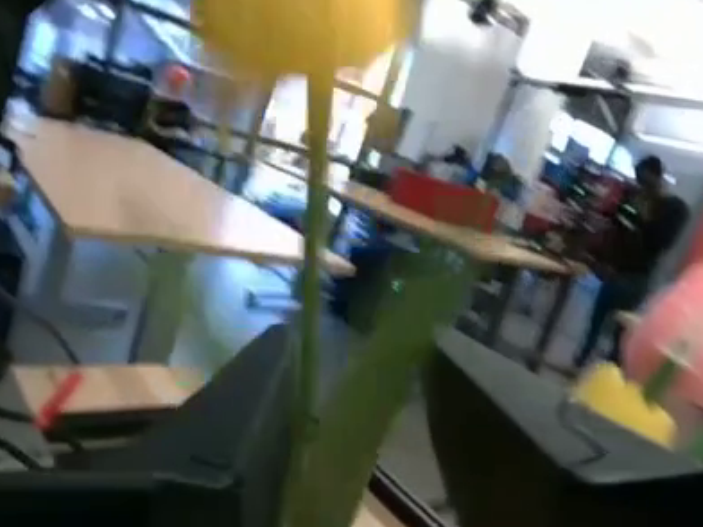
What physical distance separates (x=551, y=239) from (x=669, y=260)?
0.63 m

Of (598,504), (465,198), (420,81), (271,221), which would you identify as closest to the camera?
(598,504)

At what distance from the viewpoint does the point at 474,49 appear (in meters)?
4.10

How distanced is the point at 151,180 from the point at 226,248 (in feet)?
2.24

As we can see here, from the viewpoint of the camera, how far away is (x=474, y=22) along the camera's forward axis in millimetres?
4075

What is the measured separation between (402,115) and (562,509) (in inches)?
164.55

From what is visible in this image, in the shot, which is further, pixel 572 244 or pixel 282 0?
pixel 572 244

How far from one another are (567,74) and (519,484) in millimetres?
4546

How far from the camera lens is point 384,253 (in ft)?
11.99

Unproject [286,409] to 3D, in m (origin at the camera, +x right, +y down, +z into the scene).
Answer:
(-0.009, 0.021, 0.083)

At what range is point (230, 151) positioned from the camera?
4.07m

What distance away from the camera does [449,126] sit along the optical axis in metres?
4.13

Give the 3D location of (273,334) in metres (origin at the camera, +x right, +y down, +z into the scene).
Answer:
(-0.013, 0.012, 0.099)

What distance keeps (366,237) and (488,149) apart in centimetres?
118.0

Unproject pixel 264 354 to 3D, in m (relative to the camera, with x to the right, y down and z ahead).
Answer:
(-0.014, 0.014, 0.090)

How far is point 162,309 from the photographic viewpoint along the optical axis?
1.56m

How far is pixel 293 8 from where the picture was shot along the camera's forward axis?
0.289 ft

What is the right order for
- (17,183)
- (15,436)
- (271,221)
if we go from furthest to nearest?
(271,221), (17,183), (15,436)

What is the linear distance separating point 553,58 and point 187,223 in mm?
3546

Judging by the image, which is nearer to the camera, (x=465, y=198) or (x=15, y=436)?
(x=15, y=436)

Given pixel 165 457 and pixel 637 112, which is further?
pixel 637 112

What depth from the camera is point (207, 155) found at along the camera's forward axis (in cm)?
396.5

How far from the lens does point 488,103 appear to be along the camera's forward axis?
4137 millimetres
